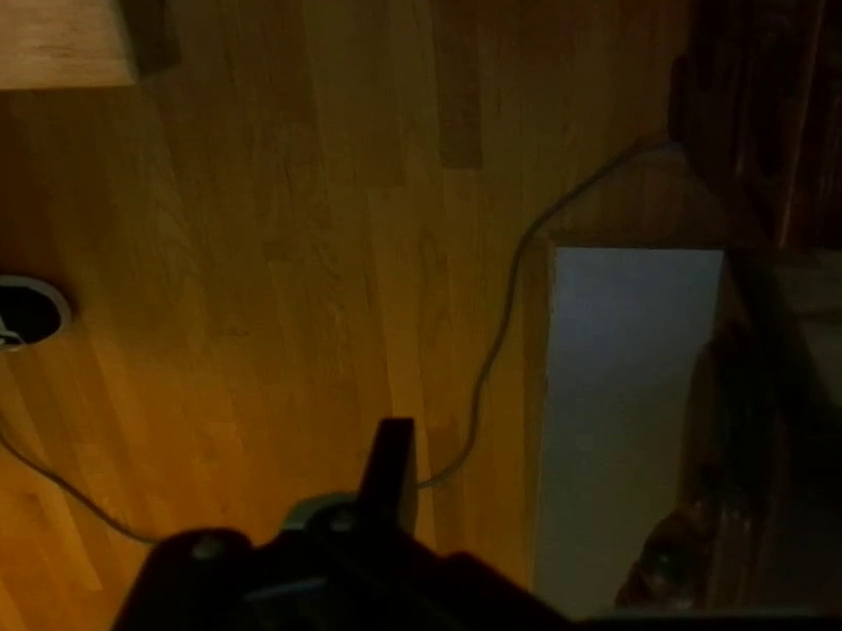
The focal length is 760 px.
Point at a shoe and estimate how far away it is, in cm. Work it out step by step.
Pixel: (14, 310)
Edges: (4, 275), (15, 349)
Size in the image = √((15 - 4)² + (349 - 275)²) = 75 px
Physical size ≈ 12.3 cm
Distance from the camera = focal length × physical size / size in the image = 760 × 12.3 / 75 = 124.6 cm
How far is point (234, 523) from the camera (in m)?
1.489
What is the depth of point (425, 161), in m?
1.055
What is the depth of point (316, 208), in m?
1.110
